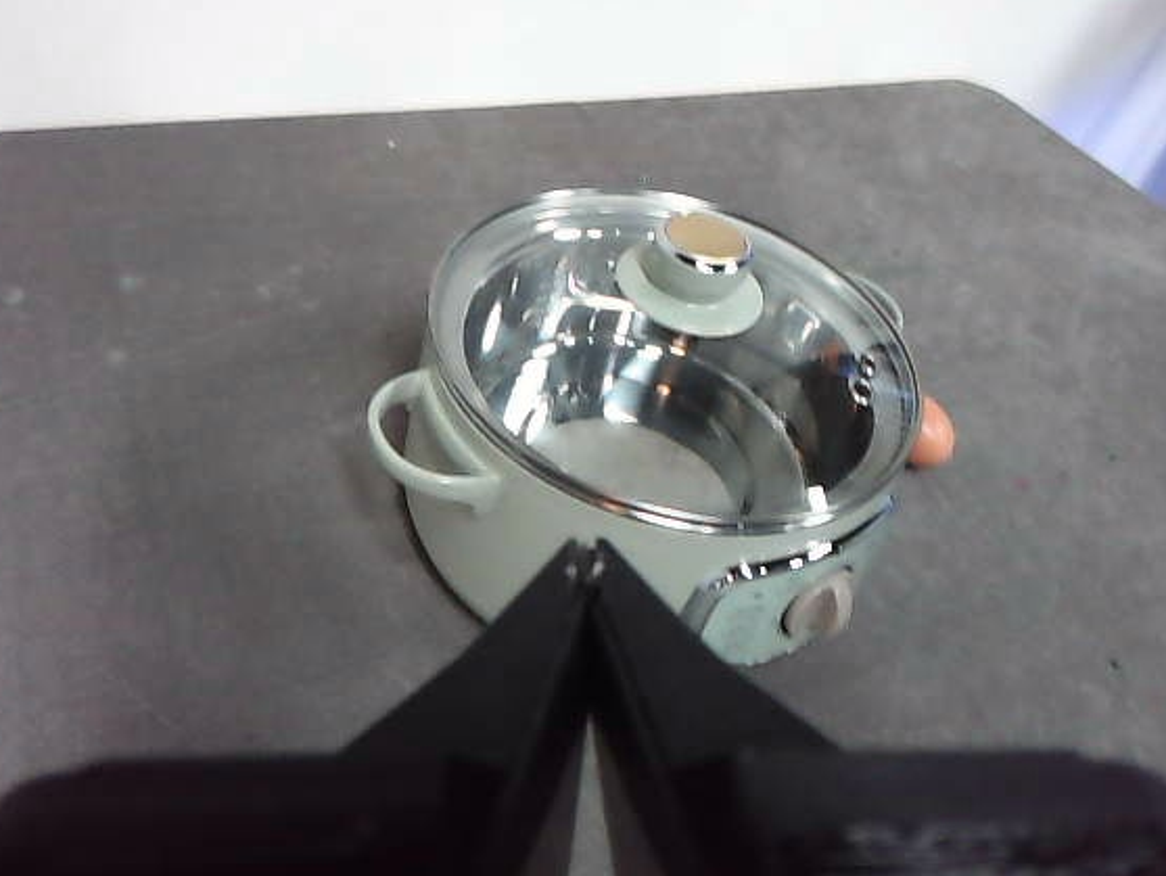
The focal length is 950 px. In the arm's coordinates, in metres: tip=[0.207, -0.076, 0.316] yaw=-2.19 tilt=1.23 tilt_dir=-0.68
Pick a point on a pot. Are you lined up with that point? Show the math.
Pot: at (655, 429)
Where the gripper would land if lowered straight down: below the image
Offset right in the image ≈ 0.090 m
Offset up in the image ≈ 0.330 m
Image right, in the arm's axes = (cos(yaw), sin(yaw)) = (cos(-2.19), sin(-2.19)) = (-0.580, -0.814)
Image up, in the arm's axes = (-sin(yaw), cos(yaw)) = (0.814, -0.580)
Move = offset right × image right + offset up × image up = 0.090 × (-0.580, -0.814) + 0.330 × (0.814, -0.580) = (0.216, -0.265) m
Target = tip + move = (0.207, -0.076) + (0.216, -0.265) = (0.423, -0.341) m
Distance to move = √(0.216² + (-0.265)²) = 0.342 m
Lined up (within 0.02 m)? 0.342 ≥ 0.02, so no
